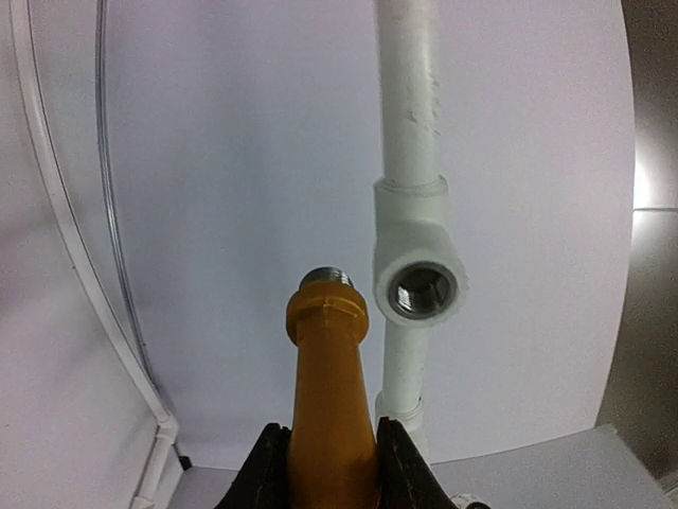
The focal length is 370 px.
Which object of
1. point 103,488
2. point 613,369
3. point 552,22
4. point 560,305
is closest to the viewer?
point 103,488

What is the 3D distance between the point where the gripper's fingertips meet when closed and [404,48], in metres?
0.144

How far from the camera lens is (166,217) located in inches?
20.85

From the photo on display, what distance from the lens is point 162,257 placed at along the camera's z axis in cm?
54.5

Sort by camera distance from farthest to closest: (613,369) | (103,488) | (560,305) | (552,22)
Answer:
(613,369) → (560,305) → (552,22) → (103,488)

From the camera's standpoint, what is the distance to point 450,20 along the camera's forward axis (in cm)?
45.8

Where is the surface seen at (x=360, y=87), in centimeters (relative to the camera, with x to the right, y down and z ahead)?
(4.2, -24.0, 48.6)

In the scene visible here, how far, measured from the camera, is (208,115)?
1.615 ft

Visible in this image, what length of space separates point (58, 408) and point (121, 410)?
14.3 centimetres

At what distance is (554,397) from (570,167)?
0.456m

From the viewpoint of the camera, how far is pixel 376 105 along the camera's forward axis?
0.493m

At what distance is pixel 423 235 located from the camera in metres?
0.140

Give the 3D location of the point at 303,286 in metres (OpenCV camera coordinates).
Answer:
(-0.009, 0.010, 0.119)

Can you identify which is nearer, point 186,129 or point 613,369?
point 186,129

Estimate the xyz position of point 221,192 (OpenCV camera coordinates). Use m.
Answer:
(-0.162, -0.093, 0.522)

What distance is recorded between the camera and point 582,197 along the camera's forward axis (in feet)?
1.708

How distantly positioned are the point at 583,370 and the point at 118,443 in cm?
85.5

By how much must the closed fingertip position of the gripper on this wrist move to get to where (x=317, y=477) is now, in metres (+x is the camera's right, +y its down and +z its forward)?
(-0.005, -0.006, -0.029)

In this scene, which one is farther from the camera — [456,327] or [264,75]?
[456,327]

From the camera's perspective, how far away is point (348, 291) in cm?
11.6

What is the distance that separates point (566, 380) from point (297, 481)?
756 mm

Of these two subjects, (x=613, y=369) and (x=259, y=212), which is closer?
(x=259, y=212)

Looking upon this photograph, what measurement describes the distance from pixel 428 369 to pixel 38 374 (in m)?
0.582

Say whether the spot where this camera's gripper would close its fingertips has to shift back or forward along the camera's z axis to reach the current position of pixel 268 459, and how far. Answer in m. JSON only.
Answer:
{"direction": "back", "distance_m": 0.020}

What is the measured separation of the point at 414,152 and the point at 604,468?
79.7 centimetres

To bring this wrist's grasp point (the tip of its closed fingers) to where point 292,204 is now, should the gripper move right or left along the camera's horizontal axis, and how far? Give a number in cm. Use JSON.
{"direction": "left", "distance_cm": 5.8}

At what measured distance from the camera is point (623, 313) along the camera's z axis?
2.024 feet
